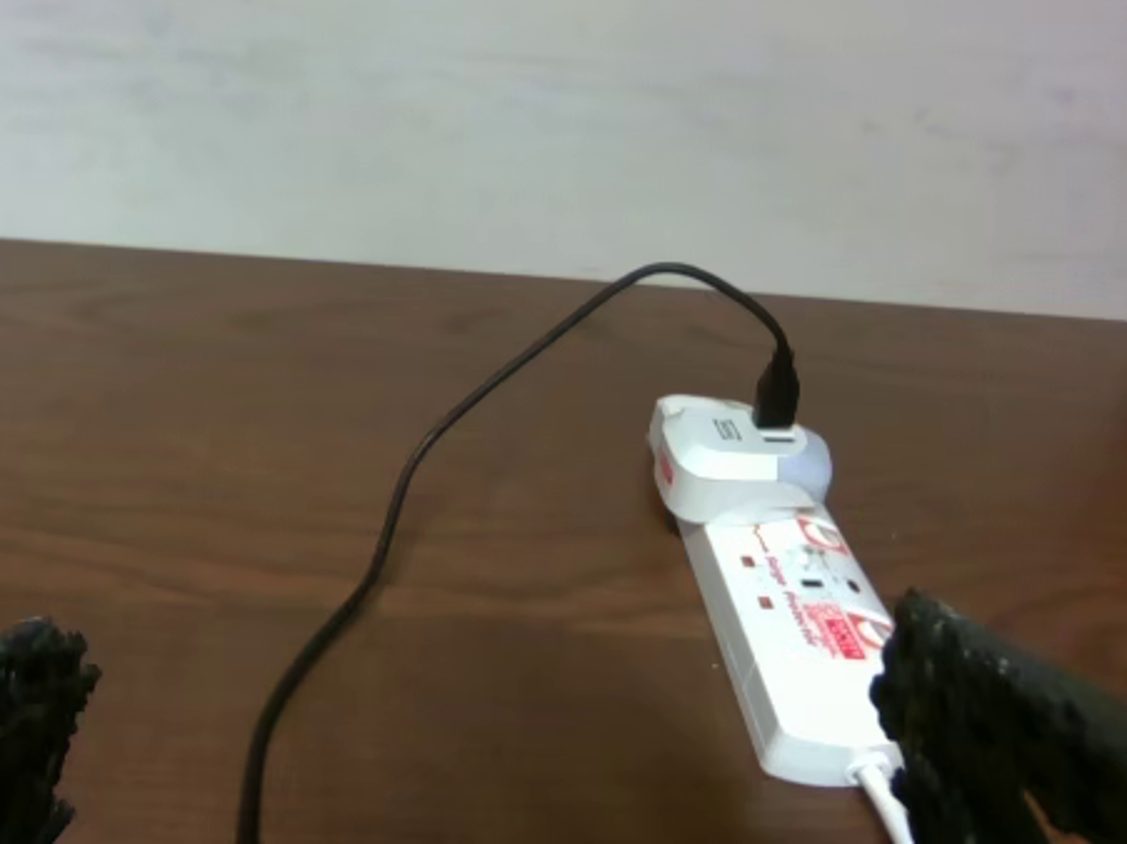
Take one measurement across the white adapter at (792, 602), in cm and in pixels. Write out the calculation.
Actual span ~ 15.7 cm
Edge pixels: (717, 400), (859, 781)
Apparent span = sqrt((859 - 717)**2 + (781 - 400)**2) = 407 px
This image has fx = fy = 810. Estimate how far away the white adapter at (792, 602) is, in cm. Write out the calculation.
Depth = focal length * actual span / apparent span = 810 * 15.7 / 407 = 31.2 cm
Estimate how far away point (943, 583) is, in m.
0.353
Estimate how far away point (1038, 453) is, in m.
0.448
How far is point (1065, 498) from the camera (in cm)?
41.2
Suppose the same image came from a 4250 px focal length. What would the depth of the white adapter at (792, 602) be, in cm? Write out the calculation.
Depth = focal length * actual span / apparent span = 4250 * 15.7 / 407 = 163.9 cm
